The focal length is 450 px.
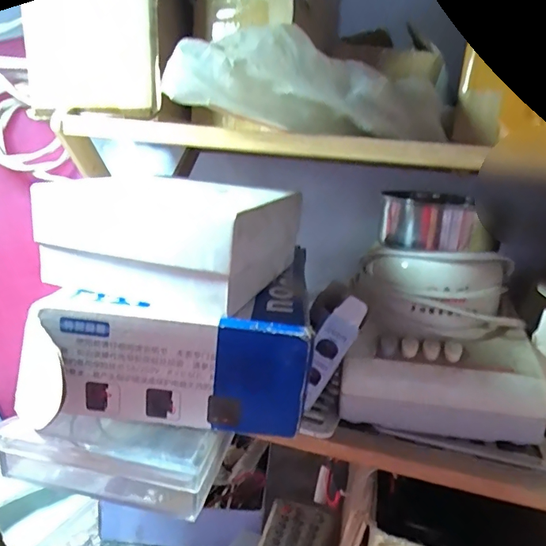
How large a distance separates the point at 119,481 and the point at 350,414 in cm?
16.0

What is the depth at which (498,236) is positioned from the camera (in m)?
0.450

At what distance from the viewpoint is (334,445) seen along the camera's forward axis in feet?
1.002

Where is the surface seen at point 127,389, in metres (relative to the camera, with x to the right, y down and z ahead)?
(-0.078, 0.063, 0.244)

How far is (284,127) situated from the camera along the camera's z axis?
27.3 cm

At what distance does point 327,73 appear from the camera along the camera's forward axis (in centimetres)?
25.9

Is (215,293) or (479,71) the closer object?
(215,293)

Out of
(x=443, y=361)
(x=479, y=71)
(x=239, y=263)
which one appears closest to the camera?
(x=239, y=263)

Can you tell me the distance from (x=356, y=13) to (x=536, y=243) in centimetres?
28.2

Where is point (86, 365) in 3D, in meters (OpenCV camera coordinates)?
(-0.099, 0.049, 0.240)

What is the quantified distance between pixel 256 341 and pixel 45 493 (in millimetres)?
437

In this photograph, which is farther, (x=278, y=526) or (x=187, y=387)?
(x=278, y=526)

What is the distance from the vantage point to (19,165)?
1.697 feet

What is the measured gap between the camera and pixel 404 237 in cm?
36.1

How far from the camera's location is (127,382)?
0.242 m

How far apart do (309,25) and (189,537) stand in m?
0.406

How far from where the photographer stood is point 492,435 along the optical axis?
31.3 centimetres

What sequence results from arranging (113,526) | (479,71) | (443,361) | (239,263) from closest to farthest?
(239,263)
(479,71)
(443,361)
(113,526)

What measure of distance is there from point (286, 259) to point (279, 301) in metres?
0.062

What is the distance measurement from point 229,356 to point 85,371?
0.078 m

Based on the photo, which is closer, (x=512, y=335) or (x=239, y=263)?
(x=239, y=263)

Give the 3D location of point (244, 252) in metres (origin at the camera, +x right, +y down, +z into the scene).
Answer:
(-0.015, -0.011, 0.241)

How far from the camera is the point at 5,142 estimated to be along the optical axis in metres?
0.544
